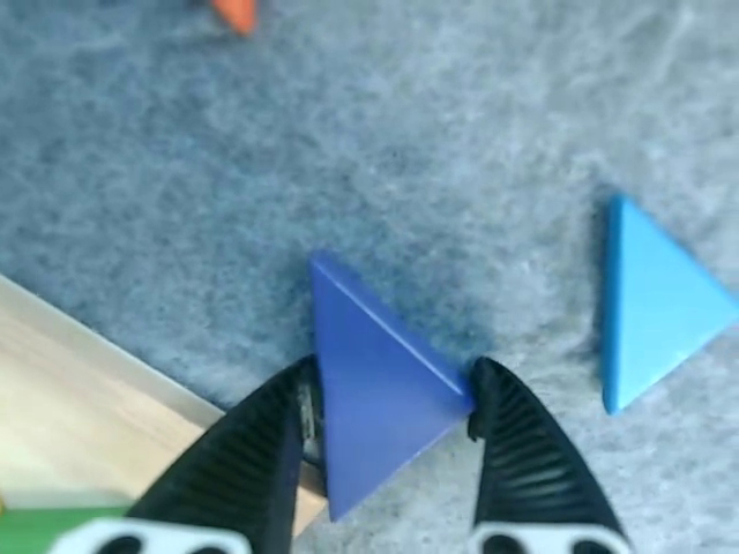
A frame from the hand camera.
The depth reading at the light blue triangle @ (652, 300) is 10.4 cm.
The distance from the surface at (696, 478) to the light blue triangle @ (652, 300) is 5.6 cm.
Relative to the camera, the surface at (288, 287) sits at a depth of 11.3 cm.
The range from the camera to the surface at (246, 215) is 10.8 cm.
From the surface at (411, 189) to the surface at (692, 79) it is 5.7 cm.
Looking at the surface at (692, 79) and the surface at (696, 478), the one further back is the surface at (696, 478).
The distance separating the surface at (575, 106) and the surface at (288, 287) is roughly 6.9 cm.
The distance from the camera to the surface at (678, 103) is 10.0 cm.
